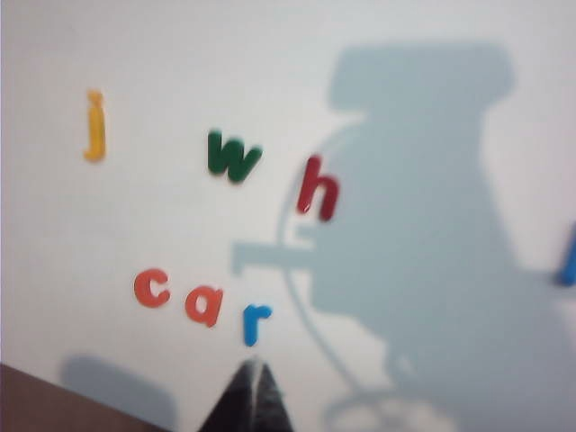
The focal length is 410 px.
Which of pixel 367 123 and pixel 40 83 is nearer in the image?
pixel 367 123

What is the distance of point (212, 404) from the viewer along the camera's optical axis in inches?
10.24

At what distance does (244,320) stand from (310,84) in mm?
142

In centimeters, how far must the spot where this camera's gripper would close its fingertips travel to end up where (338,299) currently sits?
14.0

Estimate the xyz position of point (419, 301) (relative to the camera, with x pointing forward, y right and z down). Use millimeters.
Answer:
(219, 68, 47)

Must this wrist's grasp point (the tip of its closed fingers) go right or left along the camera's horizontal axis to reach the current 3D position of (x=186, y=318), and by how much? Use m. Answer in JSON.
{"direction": "left", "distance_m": 0.058}

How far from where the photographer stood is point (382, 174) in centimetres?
21.6

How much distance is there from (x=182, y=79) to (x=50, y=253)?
15.1 cm

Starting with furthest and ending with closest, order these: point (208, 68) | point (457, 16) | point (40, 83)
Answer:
point (40, 83)
point (208, 68)
point (457, 16)

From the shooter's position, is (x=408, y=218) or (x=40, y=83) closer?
(x=408, y=218)

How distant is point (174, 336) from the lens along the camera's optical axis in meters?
0.26

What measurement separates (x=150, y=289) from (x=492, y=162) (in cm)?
21.0

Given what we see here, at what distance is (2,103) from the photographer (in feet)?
0.90

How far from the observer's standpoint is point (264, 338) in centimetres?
24.5

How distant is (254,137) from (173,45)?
0.07 meters

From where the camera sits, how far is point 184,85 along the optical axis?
23.8cm

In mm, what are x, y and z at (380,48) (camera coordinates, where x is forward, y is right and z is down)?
(208, 44, -84)

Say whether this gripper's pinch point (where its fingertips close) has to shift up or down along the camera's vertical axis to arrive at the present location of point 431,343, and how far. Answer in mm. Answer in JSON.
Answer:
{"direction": "down", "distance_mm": 32}

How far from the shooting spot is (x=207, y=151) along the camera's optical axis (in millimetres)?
240

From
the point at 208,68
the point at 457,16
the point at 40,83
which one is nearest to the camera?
the point at 457,16

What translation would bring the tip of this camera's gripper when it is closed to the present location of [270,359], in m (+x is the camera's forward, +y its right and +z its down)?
(0.150, -0.005, 0.050)

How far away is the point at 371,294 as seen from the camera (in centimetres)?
22.5

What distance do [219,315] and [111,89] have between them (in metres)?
0.15

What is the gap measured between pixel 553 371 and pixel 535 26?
168 mm

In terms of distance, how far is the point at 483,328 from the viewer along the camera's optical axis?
0.697 feet

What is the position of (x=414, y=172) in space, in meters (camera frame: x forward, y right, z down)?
(0.212, 0.063, -0.022)
